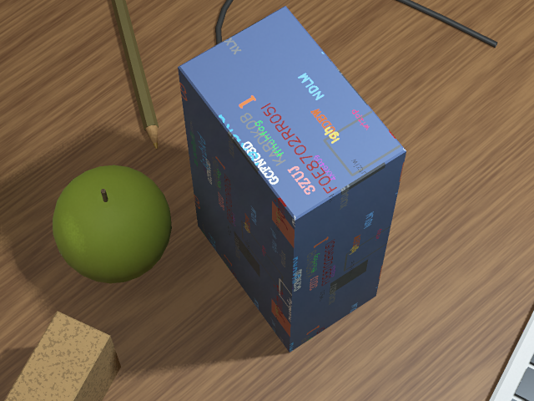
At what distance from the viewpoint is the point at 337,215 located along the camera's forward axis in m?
0.512

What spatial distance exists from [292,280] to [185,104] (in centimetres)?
9.2

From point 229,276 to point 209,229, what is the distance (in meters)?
0.029

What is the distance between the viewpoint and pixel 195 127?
0.549 meters

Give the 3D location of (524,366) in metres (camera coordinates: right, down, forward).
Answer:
(0.131, 0.084, 0.614)

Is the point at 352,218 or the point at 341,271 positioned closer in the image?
the point at 352,218

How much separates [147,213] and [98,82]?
126 mm

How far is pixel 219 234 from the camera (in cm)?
62.6

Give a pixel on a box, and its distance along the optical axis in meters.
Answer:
(289,175), 0.495 meters

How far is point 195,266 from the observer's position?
2.147 feet

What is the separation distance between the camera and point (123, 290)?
64.8 cm

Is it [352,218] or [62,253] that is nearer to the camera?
[352,218]

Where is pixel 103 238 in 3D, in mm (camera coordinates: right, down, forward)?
(-81, 19, 604)

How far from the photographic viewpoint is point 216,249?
0.654 m

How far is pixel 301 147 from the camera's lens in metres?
0.501

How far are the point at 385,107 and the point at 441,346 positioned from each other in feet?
0.481

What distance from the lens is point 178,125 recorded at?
0.693 metres

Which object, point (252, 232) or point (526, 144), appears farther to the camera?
point (526, 144)
